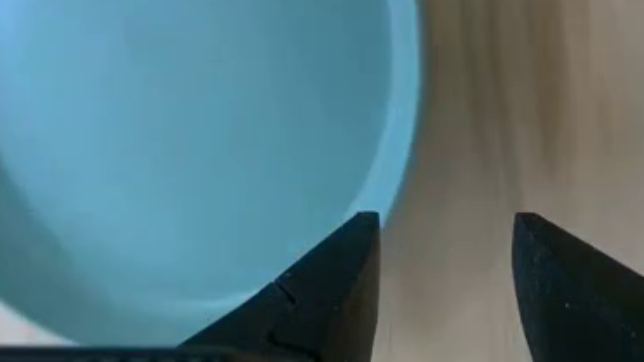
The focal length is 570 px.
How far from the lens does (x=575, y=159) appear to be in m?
0.135

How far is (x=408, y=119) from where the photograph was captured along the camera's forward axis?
139 millimetres

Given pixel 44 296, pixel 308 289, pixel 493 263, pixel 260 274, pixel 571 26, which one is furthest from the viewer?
pixel 44 296

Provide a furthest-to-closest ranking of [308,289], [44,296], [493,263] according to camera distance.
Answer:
1. [44,296]
2. [493,263]
3. [308,289]

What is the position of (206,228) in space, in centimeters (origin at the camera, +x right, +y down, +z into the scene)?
(-3.5, 1.4, 18.3)

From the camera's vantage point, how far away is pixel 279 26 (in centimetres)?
15.4

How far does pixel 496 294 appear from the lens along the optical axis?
0.153 m

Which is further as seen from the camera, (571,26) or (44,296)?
(44,296)

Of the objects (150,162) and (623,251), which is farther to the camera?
(150,162)

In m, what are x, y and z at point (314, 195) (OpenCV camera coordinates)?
(-0.002, 0.004, 0.164)

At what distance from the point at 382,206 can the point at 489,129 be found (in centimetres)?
3.4

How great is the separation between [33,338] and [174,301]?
7.4 centimetres

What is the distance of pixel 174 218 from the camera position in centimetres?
18.7

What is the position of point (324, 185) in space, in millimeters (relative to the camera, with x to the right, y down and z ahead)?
(1, 1, 161)

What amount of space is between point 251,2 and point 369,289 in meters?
0.099

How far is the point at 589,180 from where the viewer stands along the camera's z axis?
0.135 metres

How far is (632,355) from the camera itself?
61 mm

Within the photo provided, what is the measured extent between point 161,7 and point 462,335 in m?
0.129

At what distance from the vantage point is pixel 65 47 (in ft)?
0.611

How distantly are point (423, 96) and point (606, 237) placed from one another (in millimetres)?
59

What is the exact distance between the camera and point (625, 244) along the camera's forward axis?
13.5 centimetres

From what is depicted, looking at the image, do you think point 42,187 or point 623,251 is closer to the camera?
point 623,251

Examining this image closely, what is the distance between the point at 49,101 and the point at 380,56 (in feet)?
0.377
